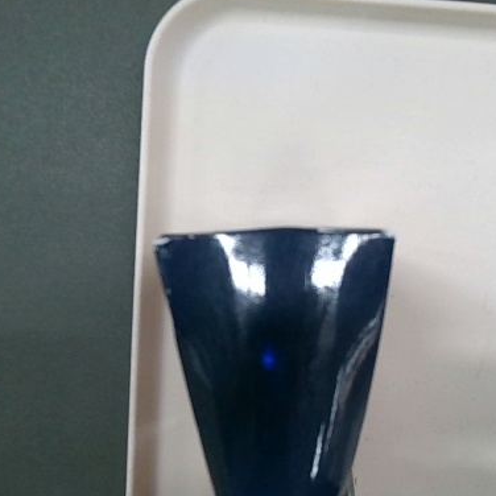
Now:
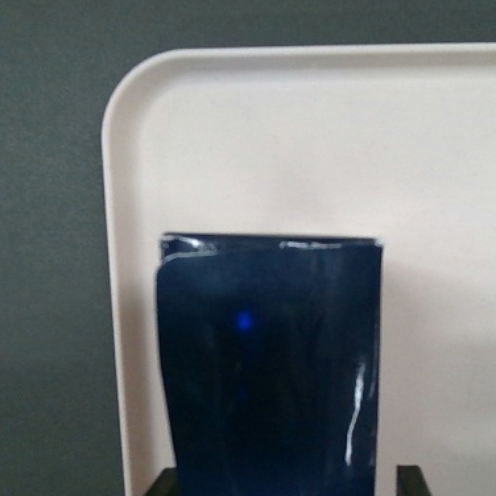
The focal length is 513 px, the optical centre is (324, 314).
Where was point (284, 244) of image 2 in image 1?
moved
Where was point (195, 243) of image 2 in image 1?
moved
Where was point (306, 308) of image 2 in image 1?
moved
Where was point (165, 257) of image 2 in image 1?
moved
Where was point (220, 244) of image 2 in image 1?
moved
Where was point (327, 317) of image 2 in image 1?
moved
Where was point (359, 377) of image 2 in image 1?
moved
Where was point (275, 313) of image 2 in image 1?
moved
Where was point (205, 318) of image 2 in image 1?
moved
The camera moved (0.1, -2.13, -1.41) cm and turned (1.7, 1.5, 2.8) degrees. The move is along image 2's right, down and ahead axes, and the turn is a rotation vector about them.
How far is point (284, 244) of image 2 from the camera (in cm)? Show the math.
Same point in image 1: it moved, so can't triangulate
Estimated depth ≈ 11.2 cm
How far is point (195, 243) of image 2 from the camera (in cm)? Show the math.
Same point in image 1: it moved, so can't triangulate
Estimated depth ≈ 11.2 cm
